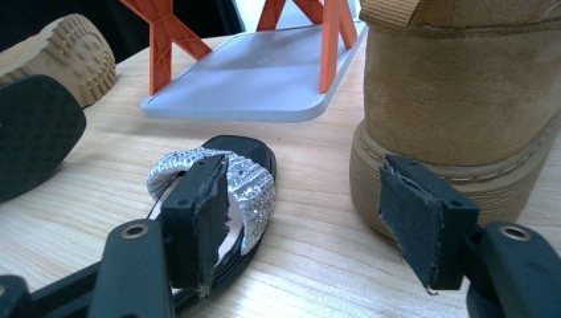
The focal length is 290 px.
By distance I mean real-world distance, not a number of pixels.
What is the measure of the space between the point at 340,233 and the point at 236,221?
0.06 metres

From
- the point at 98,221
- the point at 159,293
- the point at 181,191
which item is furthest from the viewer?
the point at 98,221

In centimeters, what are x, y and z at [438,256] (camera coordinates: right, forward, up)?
(3.9, 7.0, -2.4)

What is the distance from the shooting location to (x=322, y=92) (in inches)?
10.82

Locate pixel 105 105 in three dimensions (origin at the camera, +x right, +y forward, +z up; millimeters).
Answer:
(-259, 425, 79)

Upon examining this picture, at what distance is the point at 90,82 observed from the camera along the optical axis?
1.445 feet

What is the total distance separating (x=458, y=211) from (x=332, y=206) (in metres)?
0.12

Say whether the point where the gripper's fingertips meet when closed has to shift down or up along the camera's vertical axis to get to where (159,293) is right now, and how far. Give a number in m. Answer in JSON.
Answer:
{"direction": "down", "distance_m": 0.017}

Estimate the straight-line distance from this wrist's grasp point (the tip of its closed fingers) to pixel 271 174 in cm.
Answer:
8.9

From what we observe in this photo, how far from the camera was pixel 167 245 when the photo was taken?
0.224 ft

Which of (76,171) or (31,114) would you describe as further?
(76,171)

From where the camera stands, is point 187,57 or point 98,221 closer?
point 98,221

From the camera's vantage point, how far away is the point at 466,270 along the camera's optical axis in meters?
0.07

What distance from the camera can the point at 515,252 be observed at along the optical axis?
56 mm

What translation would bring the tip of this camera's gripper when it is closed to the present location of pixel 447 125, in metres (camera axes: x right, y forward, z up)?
(0.057, 0.000, 0.020)

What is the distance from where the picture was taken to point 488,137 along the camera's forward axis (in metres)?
0.11

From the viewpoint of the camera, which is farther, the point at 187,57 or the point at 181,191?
the point at 187,57

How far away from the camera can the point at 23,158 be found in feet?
0.87

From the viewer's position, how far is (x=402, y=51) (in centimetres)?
11.2

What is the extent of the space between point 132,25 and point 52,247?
4.601ft

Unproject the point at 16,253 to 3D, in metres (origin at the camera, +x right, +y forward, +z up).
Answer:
(-0.199, 0.216, -0.072)

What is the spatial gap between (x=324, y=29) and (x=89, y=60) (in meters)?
0.39

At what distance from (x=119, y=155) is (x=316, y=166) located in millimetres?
210

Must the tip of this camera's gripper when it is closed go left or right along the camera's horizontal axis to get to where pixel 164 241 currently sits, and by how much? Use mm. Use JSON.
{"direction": "left", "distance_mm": 36}

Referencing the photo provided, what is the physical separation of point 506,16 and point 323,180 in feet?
0.44

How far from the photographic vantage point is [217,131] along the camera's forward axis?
288 mm

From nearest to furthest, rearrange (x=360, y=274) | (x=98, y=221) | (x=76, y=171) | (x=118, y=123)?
(x=360, y=274) < (x=98, y=221) < (x=76, y=171) < (x=118, y=123)
